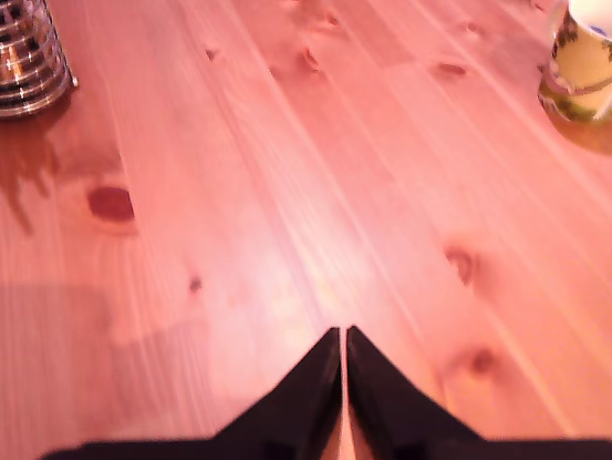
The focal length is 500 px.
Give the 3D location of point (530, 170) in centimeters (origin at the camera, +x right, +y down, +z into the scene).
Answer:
(17.6, -4.7, 38.8)

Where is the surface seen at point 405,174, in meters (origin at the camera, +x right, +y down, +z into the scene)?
(0.076, -0.042, 0.379)

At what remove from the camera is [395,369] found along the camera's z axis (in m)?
0.099

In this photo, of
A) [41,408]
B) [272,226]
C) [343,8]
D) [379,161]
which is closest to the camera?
[41,408]

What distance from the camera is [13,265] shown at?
0.315 meters

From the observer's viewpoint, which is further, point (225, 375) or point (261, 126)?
point (261, 126)

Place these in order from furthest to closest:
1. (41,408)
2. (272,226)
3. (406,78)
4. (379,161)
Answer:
(406,78) > (379,161) > (272,226) > (41,408)

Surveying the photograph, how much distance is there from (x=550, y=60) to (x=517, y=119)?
0.056 m

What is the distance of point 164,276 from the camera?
0.314m

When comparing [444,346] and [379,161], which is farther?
[379,161]

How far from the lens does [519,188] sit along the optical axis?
1.230 ft

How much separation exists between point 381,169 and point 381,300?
116mm

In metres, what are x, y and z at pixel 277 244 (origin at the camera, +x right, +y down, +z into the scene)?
(-0.019, 0.010, 0.333)

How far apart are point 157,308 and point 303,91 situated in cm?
23.2

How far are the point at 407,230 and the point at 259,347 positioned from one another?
5.22 inches

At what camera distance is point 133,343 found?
286mm

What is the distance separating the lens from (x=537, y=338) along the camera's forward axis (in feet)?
0.980

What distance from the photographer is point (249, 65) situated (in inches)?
17.83

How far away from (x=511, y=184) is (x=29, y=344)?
338mm

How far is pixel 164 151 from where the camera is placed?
1.252ft

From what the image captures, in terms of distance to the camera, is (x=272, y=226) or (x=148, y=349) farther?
(x=272, y=226)

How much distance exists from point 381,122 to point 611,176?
0.608ft

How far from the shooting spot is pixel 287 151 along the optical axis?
0.389m
